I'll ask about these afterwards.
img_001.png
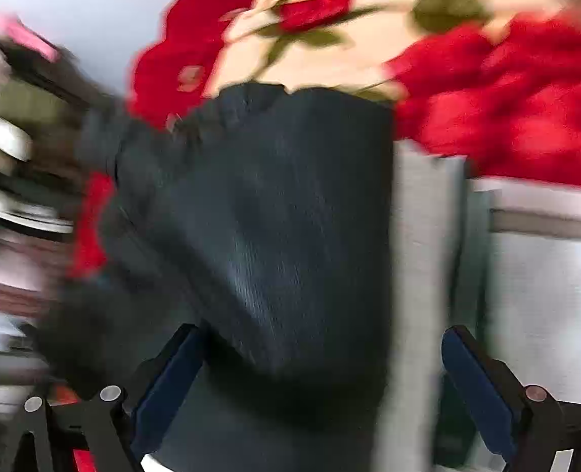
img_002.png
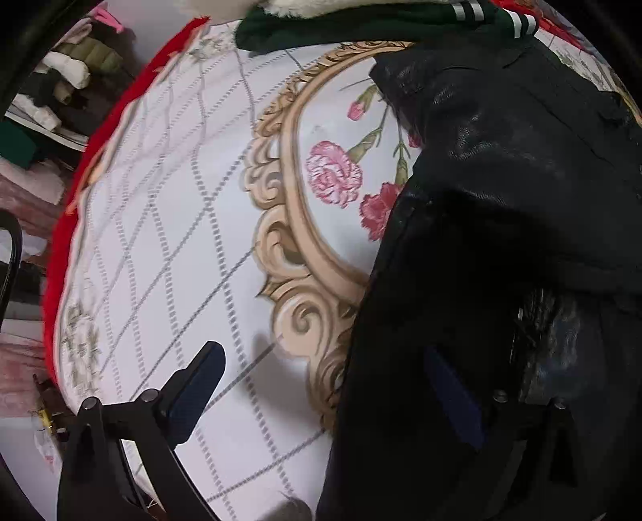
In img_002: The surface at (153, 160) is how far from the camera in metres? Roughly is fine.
0.19 m

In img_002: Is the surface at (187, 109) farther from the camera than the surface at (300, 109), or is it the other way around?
the surface at (187, 109)

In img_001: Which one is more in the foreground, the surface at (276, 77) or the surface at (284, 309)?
the surface at (284, 309)

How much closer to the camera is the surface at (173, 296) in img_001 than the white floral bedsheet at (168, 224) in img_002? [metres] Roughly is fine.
0.04 m

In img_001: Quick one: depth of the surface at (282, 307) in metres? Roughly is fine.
0.10 m

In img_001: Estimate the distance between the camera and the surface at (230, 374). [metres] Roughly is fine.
0.10 m

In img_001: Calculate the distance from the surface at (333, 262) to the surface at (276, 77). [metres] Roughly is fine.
0.31 m

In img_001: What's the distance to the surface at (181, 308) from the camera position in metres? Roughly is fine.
0.12 m

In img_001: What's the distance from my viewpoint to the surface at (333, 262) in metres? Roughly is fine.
0.10 m

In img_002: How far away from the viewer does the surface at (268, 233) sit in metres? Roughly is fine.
0.13 m

